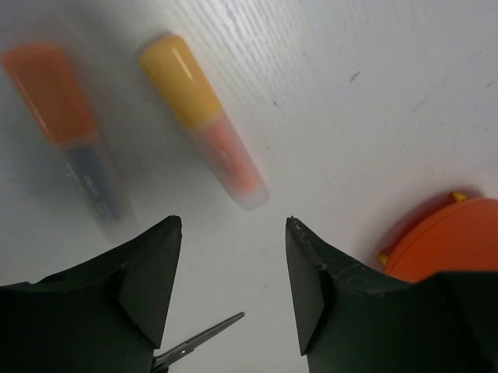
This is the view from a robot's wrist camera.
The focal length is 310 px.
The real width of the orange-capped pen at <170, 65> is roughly 2.2 cm.
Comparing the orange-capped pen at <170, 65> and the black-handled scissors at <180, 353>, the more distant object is the black-handled scissors.
